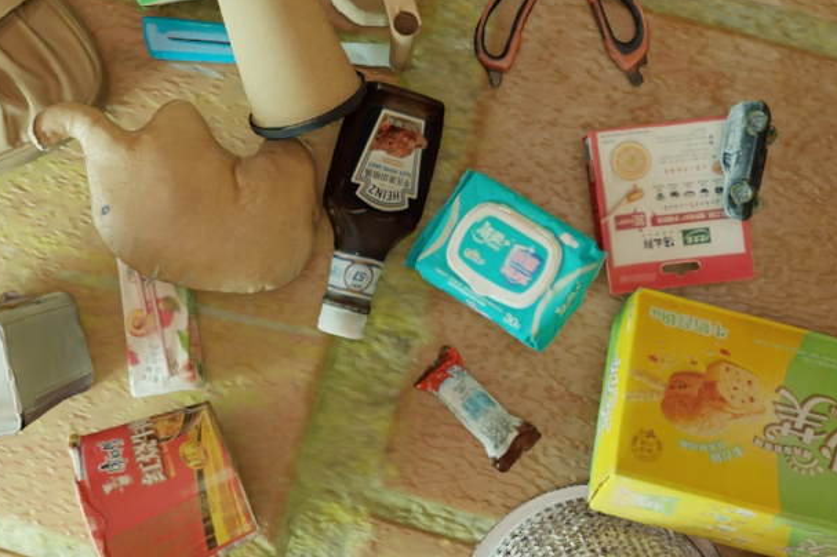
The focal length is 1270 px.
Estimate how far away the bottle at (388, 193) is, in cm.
97.5
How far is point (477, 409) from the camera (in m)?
0.97
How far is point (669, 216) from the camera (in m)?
0.95
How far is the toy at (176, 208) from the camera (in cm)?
93.8
